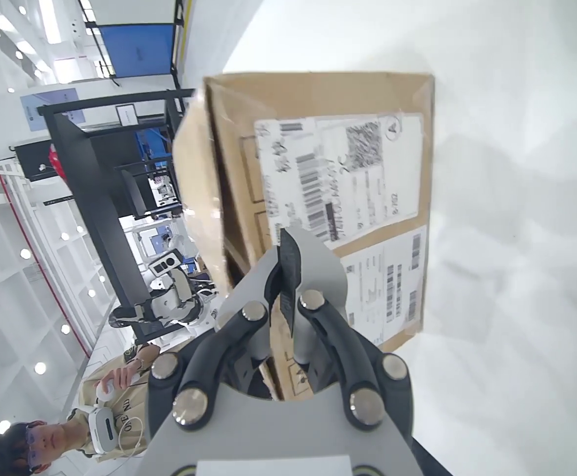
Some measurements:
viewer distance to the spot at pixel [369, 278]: 7 in.
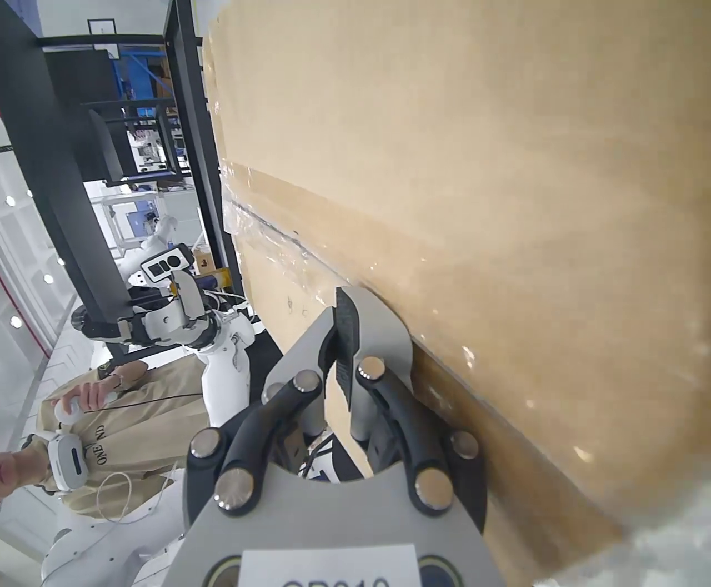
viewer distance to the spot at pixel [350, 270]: 5 in.
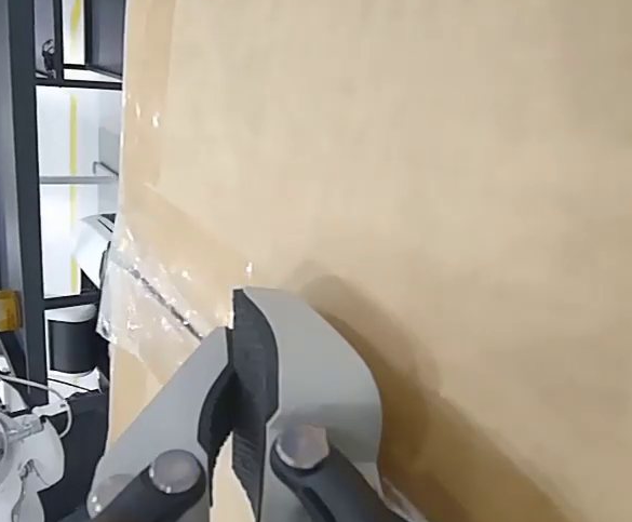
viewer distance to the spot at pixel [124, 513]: 3 in.
